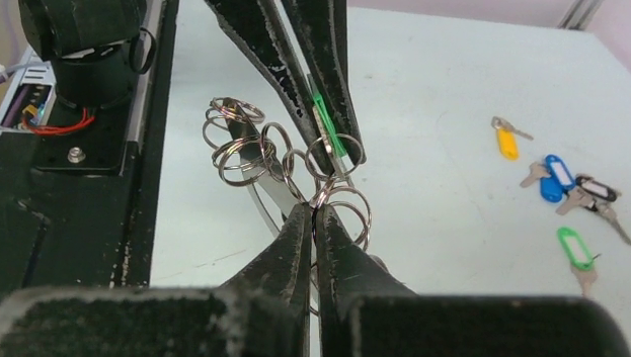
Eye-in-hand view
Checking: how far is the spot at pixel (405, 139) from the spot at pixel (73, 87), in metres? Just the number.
0.335
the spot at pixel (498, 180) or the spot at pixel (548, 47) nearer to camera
spot at pixel (498, 180)
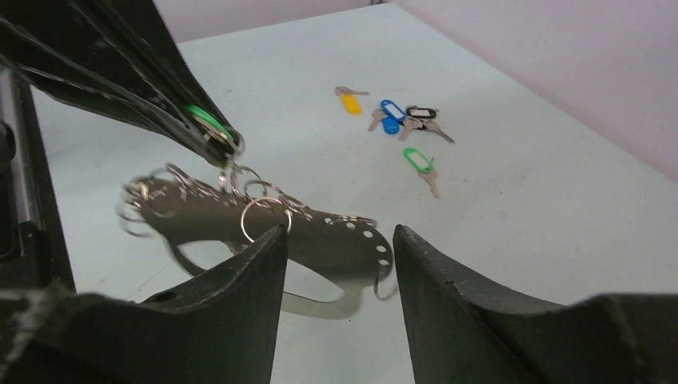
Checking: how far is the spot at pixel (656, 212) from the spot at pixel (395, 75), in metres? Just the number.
0.414
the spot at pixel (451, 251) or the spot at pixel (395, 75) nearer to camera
spot at pixel (451, 251)
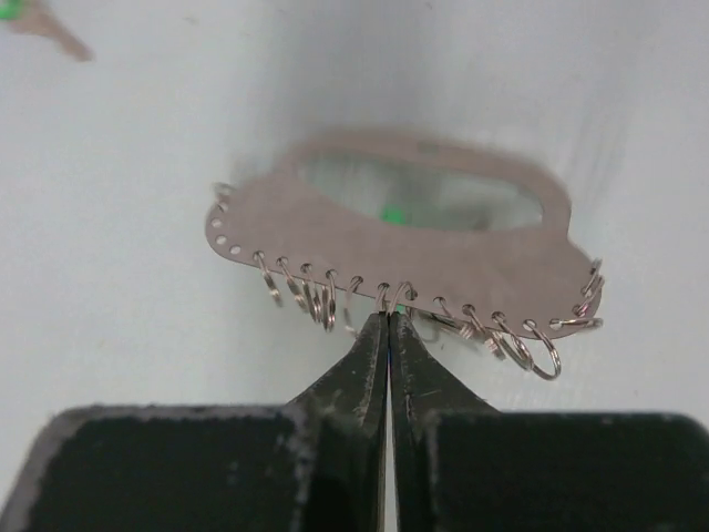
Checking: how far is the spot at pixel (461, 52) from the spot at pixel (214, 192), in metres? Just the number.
0.130
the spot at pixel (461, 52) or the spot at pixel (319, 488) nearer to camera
spot at pixel (319, 488)
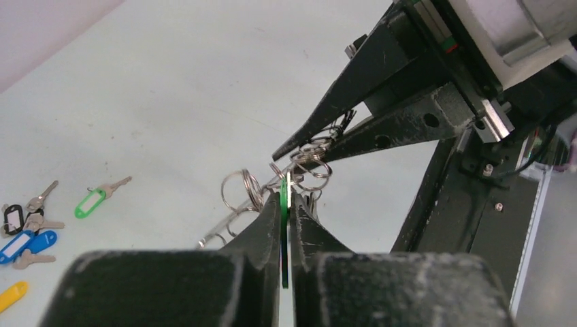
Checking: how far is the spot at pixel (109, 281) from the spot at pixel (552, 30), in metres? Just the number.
0.101
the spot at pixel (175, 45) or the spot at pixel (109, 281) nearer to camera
spot at pixel (109, 281)
